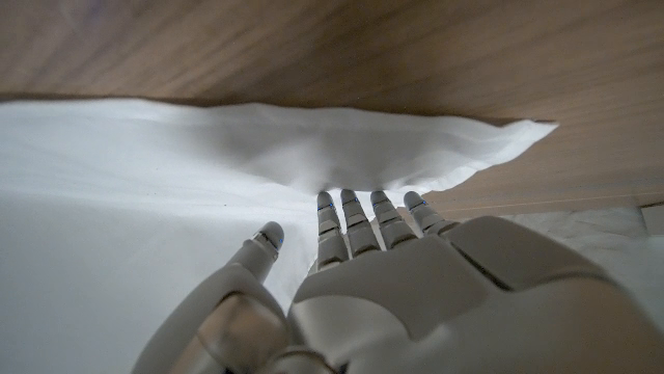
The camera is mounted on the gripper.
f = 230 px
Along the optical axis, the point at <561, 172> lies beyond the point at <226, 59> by 4.9 inches.
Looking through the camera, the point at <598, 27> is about 2.4 inches away.
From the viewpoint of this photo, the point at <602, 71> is 3.0 inches away.
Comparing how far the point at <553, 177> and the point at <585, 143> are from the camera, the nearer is the point at <585, 143>.
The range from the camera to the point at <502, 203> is 13.1 inches.
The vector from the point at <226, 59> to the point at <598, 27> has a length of 4.0 inches.
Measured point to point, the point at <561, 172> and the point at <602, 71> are 6.1 inches apart.
